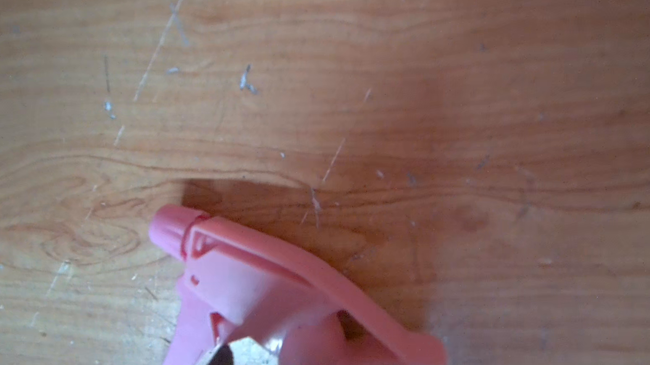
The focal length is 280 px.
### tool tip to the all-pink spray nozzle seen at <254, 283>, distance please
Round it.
0.03 m

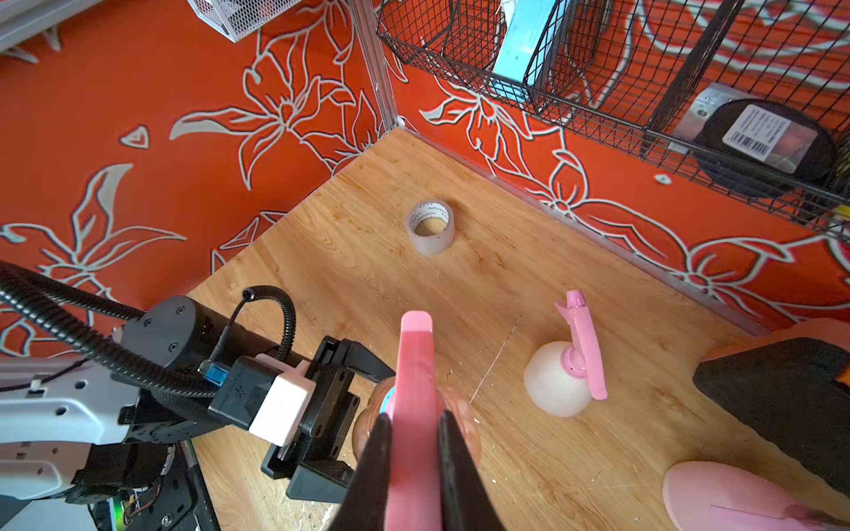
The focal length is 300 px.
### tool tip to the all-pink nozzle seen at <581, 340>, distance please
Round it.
0.24 m

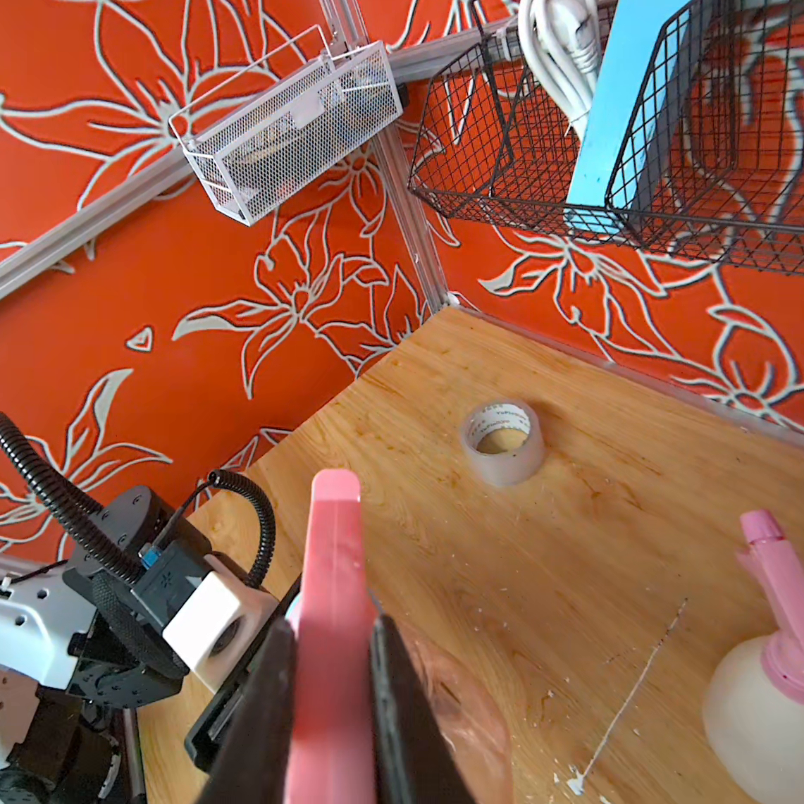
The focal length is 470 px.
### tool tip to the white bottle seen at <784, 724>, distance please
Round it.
0.32 m

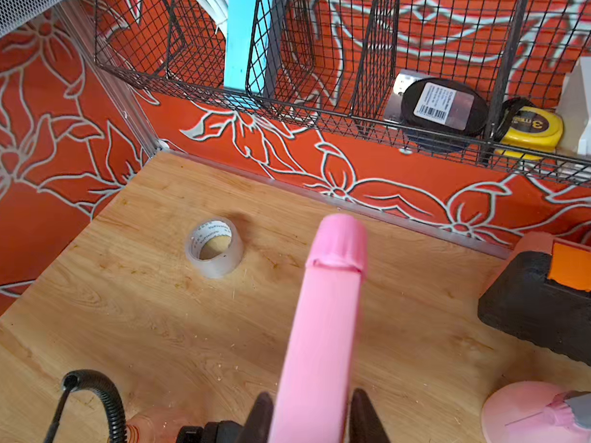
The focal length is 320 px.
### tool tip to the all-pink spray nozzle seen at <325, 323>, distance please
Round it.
0.04 m

